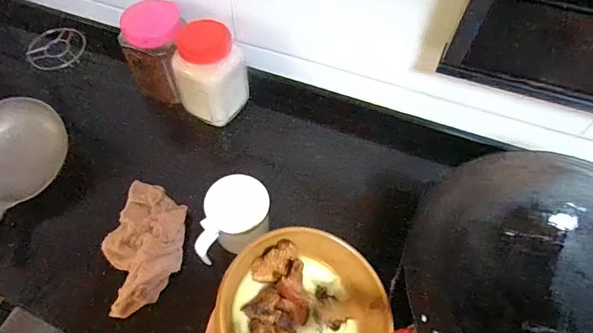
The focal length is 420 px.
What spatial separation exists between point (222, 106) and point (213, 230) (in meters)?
0.282

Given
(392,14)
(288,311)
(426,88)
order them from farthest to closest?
(426,88) → (392,14) → (288,311)

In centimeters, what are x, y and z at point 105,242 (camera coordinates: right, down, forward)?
(-31.9, 12.6, 66.0)

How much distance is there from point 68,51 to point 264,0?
49.0 centimetres

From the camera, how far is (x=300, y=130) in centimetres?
84.2

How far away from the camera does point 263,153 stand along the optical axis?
0.848 meters

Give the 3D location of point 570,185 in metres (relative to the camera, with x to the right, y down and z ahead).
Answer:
(0.373, 0.027, 0.616)

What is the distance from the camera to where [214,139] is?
83.6 cm

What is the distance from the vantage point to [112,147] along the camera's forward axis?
34.69 inches

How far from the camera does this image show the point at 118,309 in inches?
24.49

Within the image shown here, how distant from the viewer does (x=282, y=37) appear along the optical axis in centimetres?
75.9

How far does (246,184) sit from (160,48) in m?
0.322

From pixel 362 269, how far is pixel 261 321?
160mm

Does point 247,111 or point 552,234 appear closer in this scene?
point 552,234

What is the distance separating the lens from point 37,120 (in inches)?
28.89

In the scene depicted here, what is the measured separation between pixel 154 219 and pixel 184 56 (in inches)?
11.26

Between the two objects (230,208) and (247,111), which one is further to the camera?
(247,111)

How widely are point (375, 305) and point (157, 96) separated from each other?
58.0cm

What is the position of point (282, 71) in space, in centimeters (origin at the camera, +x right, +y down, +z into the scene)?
(-3.1, -18.1, 80.5)

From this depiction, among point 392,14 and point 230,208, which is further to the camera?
point 392,14

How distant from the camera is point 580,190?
2.013ft

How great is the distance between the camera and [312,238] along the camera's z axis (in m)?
0.582

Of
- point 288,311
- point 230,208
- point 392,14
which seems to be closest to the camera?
point 288,311
